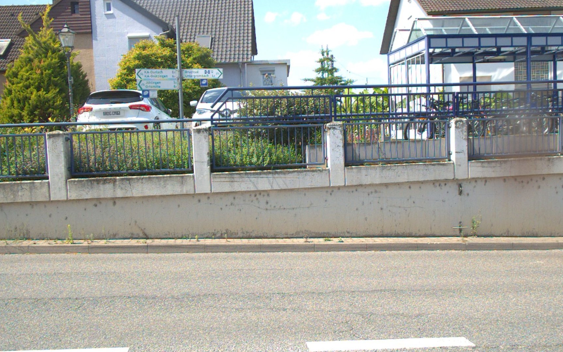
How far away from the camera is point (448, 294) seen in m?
6.56

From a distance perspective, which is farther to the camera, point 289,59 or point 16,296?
point 289,59

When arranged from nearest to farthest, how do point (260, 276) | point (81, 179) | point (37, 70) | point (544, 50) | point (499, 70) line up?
point (260, 276) < point (81, 179) < point (544, 50) < point (37, 70) < point (499, 70)

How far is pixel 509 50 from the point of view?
16325 millimetres

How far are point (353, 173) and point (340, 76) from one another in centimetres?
4353

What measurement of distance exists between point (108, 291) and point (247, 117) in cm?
472

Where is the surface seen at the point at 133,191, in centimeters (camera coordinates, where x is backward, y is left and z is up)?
(-976, 269, -27)

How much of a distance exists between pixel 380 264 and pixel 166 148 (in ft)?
15.2

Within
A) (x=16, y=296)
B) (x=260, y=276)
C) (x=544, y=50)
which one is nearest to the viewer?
(x=16, y=296)

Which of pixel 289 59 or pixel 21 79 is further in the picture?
pixel 289 59

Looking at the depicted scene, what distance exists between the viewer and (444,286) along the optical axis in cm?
700

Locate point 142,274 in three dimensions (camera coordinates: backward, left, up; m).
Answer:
(-7.59, 1.96, -1.33)

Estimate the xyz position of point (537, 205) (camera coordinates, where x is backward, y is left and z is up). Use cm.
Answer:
(-1094, -535, -59)

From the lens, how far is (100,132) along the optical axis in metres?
11.2

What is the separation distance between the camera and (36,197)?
959cm

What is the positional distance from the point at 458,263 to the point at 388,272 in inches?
60.4

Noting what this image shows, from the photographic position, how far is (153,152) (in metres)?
10.0

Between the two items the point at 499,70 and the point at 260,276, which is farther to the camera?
the point at 499,70

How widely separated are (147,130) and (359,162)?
487cm

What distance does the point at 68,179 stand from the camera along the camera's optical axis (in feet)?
31.6

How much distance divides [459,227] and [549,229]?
204 centimetres

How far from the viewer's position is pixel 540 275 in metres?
7.81

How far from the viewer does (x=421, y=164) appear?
409 inches
